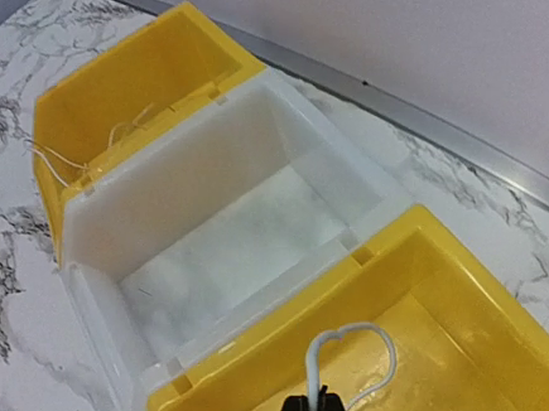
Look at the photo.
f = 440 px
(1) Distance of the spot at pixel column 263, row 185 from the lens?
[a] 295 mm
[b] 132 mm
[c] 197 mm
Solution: [a]
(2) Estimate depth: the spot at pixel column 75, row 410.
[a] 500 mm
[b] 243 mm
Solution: [b]
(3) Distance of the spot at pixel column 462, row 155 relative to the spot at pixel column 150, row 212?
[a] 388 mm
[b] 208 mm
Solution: [b]
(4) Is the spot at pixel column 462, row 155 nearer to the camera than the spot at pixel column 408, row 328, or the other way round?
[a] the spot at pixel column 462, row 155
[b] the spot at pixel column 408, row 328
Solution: [b]
